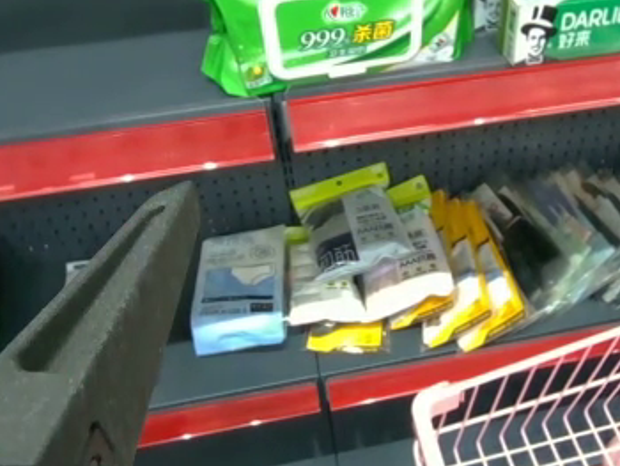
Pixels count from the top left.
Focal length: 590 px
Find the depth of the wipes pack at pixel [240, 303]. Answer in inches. 31.2in.
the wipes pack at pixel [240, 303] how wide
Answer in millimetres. roughly 119mm
